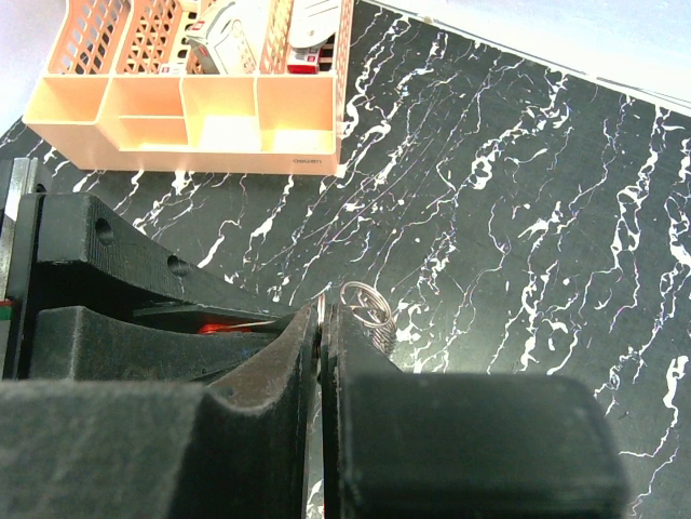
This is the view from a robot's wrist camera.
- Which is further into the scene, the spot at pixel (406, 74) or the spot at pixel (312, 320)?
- The spot at pixel (406, 74)
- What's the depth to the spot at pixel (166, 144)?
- 0.505 m
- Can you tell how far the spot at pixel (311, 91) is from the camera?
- 0.449 m
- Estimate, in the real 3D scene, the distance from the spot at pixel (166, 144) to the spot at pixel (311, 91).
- 0.190 m
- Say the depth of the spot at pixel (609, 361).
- 0.397 m
